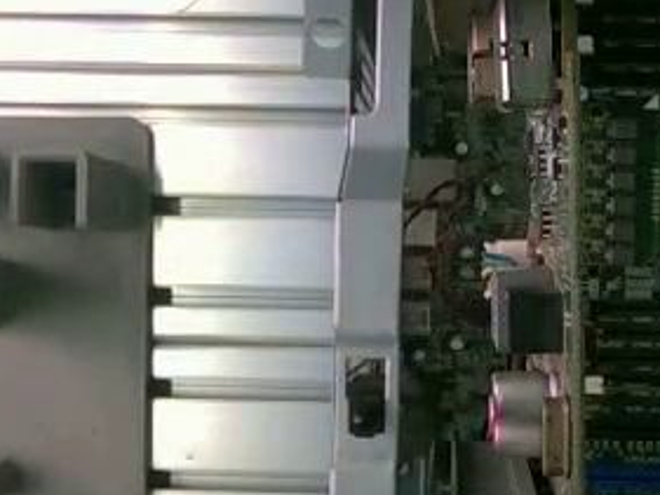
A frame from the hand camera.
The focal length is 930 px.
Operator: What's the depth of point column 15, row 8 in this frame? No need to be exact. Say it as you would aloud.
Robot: Forty-three centimetres
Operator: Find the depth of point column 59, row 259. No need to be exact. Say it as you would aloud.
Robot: Forty-two centimetres
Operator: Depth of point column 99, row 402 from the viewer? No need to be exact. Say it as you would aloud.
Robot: Forty-one centimetres
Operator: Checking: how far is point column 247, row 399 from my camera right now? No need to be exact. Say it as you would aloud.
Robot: Forty-one centimetres
